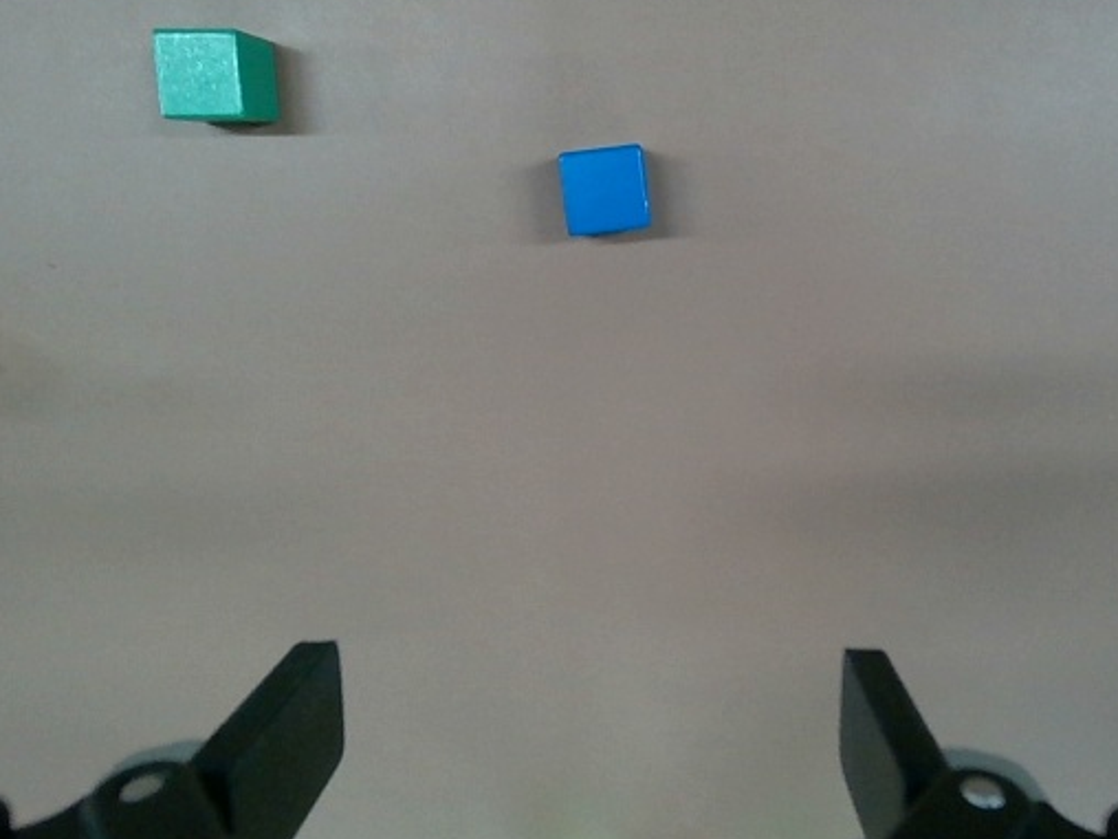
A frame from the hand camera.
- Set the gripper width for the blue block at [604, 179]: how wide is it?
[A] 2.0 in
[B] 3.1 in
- A
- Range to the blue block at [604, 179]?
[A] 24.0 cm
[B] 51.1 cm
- B
